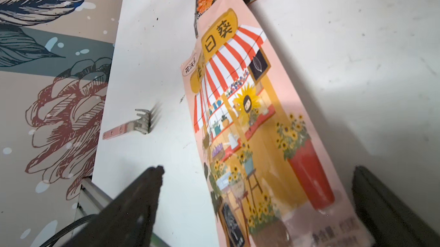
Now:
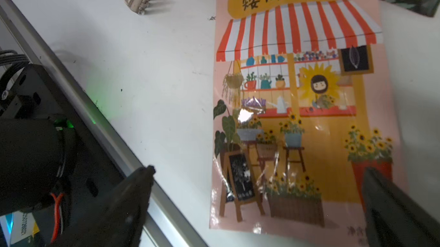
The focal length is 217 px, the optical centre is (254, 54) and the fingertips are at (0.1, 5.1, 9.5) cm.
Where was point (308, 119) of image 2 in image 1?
[251, 139]
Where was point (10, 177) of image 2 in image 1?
out of view
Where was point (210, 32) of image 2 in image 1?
[187, 115]
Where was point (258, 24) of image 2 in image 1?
[203, 87]
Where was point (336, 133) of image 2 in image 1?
[268, 138]
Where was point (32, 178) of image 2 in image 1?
out of view
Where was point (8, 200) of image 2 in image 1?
out of view
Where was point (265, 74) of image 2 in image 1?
[214, 122]
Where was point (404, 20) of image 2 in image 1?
[267, 2]
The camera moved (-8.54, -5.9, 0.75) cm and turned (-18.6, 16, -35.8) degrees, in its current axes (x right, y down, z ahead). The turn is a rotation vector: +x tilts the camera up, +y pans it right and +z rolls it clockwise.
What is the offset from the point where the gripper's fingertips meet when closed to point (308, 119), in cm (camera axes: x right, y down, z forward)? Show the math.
Same point in image 1: (251, 139)
Lens distortion: small
Without the rotation = (251, 139) rotated by (18.6, -16, 35.8) degrees = (165, 35)
Parallax in x = 165 − 308 = -143 px
Pixels from centre = 165 − 254 = -89 px
Depth = (focal length × move right − pixels from centre × move ahead) / parallax = (217 × (-8.54) − (-89) × 0.75) / (-143) = (-1853.18 − (-66.75)) / (-143) = -1786.43 / (-143) = 12.5 cm
Right of the camera ≈ 3.1 cm
Down from the camera ≈ 3.5 cm
Offset = (right, down, depth) − fingertips = (3.1, 3.5, 12.5) − (0.1, 5.1, 9.5) = (3.0, -1.6, 3.0) cm
If I closed now, would that point be between the fingertips? no
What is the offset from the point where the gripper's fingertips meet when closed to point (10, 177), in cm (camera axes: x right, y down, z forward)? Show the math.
Same point in image 1: out of view, so can't triangulate
Depth by eye ≈ 14.2 cm
Right of the camera ≈ -16.0 cm
Down from the camera ≈ 7.6 cm
Offset = (right, down, depth) − fingertips = (-16.0, 7.6, 14.2) − (0.1, 5.1, 9.5) = (-16.1, 2.5, 4.7) cm
If I closed now, would that point be between the fingertips? no
